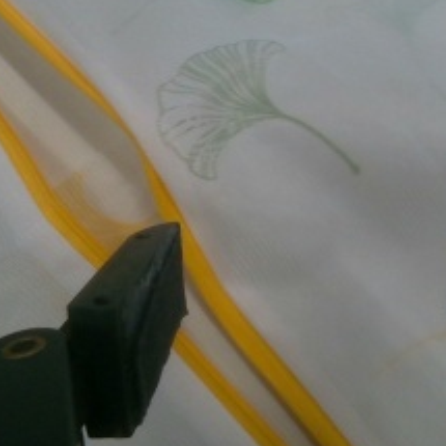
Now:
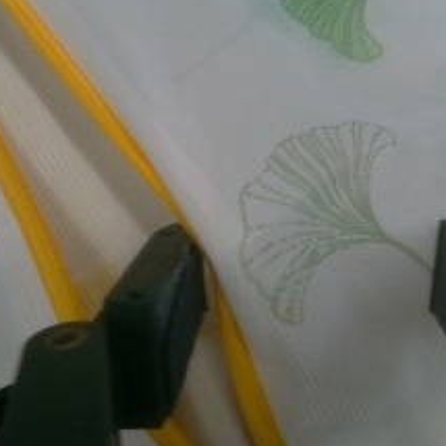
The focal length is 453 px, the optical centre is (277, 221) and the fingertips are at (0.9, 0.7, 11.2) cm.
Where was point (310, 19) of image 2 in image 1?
out of view
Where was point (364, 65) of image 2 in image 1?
[263, 5]
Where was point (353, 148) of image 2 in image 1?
[249, 55]
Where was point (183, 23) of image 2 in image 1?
out of view
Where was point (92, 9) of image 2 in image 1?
out of view
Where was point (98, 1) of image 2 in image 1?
out of view
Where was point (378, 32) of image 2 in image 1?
out of view
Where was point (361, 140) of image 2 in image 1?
[255, 50]
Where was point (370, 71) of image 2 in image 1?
[268, 9]
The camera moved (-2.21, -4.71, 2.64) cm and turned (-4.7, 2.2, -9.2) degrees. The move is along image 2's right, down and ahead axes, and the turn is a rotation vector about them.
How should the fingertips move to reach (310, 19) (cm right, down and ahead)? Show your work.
Same point in image 1: out of view, so can't triangulate
Depth ≈ 13.5 cm
Right of the camera = (x - centre x) × depth / focal length = (310 - 277) × 13.5 / 453 = 1.0 cm
Down from the camera = (y - centre y) × depth / focal length = (19 - 221) × 13.5 / 453 = -6.0 cm
Offset = (right, down, depth) - fingertips = (1.0, -6.0, 13.5) - (0.9, 0.7, 11.2) = (0.1, -6.7, 2.3) cm
Between the fingers? no
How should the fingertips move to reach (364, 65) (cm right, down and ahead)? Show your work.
Same point in image 1: (263, 5)
Lens distortion: small
With the camera's turn undone = (263, 5) rotated by (4.7, -2.2, 9.2) degrees = (284, -43)
Parallax in y = -43 - 65 = -108 px
Pixels from centre = -43 - 221 = -264 px
Depth = (focal length × move down - pixels from centre × move ahead) / parallax = (453 × (-4.71) - (-264) × 2.64) / (-108) = (-2133.63 - (-696.96)) / (-108) = -1436.67 / (-108) = 13.3 cm
Right of the camera = (x - centre x) × depth / focal length = (364 - 277) × 13.3 / 453 = 2.6 cm
Down from the camera = (y - centre y) × depth / focal length = (65 - 221) × 13.3 / 453 = -4.6 cm
Offset = (right, down, depth) - fingertips = (2.6, -4.6, 13.3) - (0.9, 0.7, 11.2) = (1.7, -5.3, 2.1) cm
Between the fingers? no
